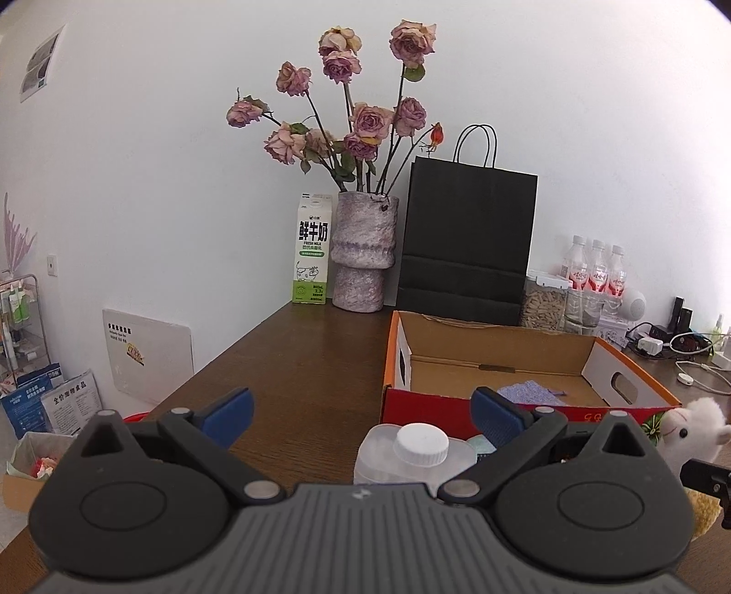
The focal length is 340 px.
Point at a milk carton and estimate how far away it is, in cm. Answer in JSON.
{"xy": [315, 207], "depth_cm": 68.2}
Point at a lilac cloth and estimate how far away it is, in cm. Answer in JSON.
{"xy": [529, 392], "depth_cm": 38.8}
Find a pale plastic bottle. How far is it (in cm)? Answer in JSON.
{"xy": [574, 269], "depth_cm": 66.8}
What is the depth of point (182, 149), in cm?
78.2
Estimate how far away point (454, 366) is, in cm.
48.2
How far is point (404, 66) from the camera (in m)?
0.47
